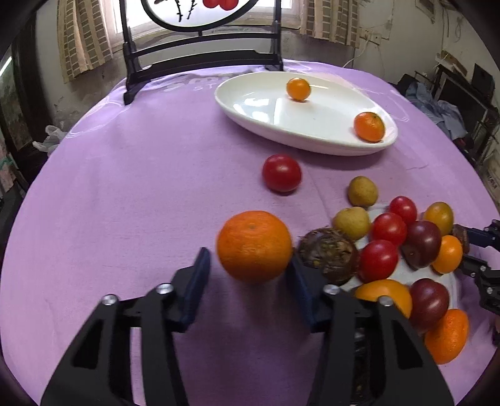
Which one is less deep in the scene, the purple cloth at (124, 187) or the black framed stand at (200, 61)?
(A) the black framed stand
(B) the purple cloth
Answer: B
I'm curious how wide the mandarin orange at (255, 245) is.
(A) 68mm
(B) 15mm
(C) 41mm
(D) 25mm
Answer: C
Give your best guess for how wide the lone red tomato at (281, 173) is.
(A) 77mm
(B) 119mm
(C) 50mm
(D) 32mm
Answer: D
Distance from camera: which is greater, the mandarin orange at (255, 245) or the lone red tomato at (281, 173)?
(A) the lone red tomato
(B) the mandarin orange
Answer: A
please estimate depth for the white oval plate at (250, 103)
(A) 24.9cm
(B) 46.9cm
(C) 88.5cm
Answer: A
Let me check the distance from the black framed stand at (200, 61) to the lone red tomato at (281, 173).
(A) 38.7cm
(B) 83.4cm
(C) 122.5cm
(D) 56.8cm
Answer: A
